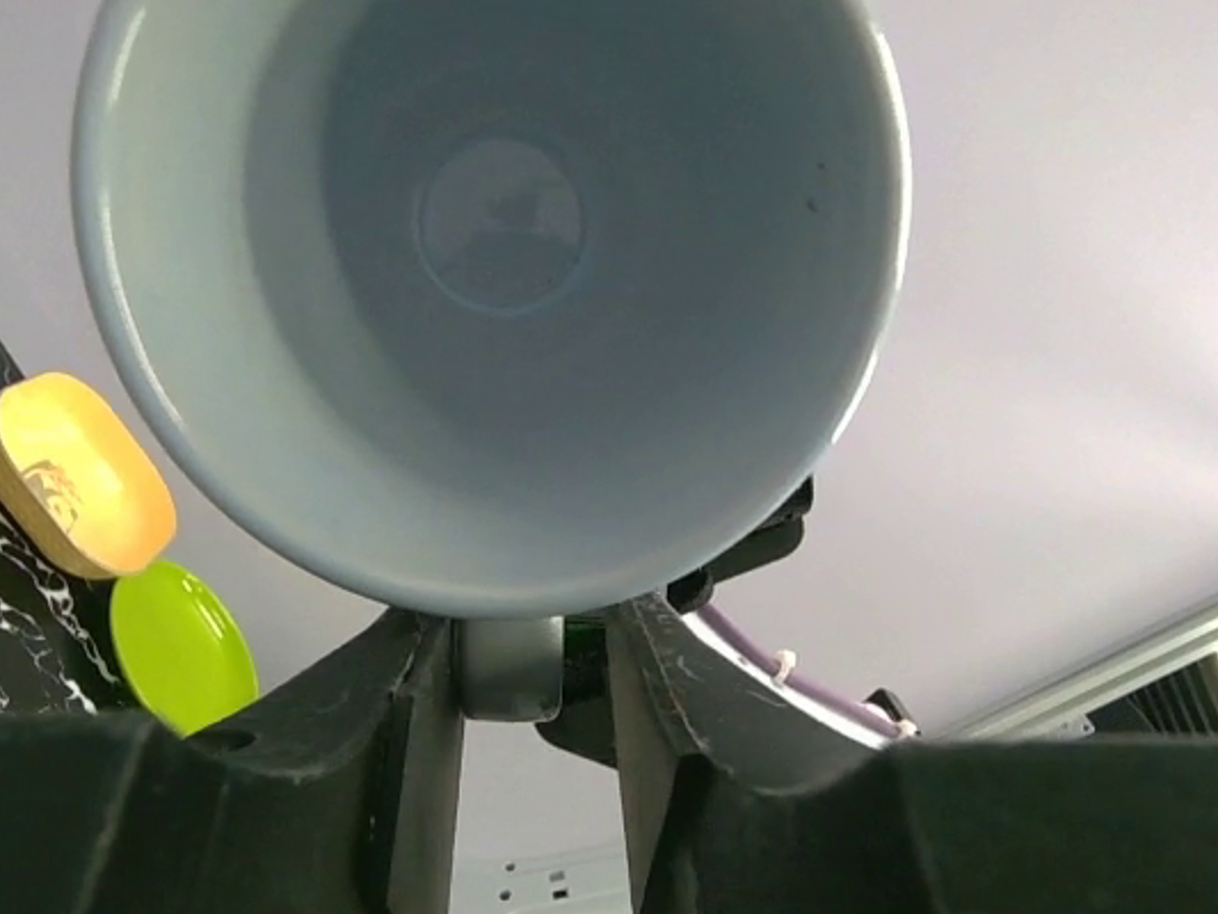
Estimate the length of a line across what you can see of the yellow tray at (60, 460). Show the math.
Physical size ≈ 14.3 cm
Opposite edges: (3, 391), (145, 564)
Size in the image = √((145 - 3)² + (564 - 391)²) = 224 px
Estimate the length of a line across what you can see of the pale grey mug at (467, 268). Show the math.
Physical size ≈ 9.2 cm
Opposite edges: (85, 268), (899, 268)
Size in the image = 899 - 85 = 814 px
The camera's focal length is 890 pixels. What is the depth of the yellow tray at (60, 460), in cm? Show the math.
Depth = focal length × physical size / size in the image = 890 × 14.3 / 224 = 56.8 cm
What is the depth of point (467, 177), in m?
0.134
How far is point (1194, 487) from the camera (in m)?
0.762
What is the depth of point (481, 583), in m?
0.111
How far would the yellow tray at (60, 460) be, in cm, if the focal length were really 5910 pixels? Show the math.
Depth = focal length × physical size / size in the image = 5910 × 14.3 / 224 = 377.3 cm
